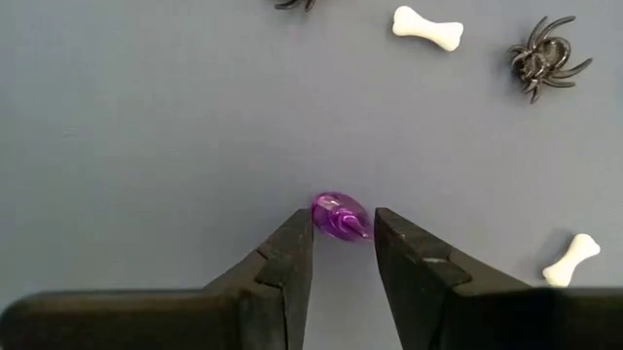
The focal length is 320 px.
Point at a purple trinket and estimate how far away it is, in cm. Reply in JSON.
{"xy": [339, 211], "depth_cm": 10.7}
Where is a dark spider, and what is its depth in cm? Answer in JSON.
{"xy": [545, 59], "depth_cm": 11.9}
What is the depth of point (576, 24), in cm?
12.3
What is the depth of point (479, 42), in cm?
11.5
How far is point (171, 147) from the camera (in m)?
0.098
